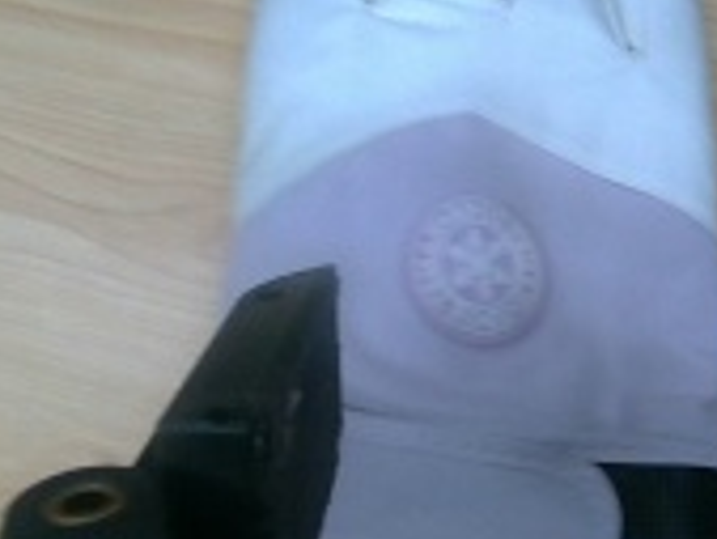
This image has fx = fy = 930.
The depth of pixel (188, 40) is 25.1cm.
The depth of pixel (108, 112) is 24.2cm.
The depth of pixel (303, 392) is 8.6cm.
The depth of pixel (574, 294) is 17.6cm.
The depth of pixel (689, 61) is 20.0cm.
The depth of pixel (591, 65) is 19.5cm.
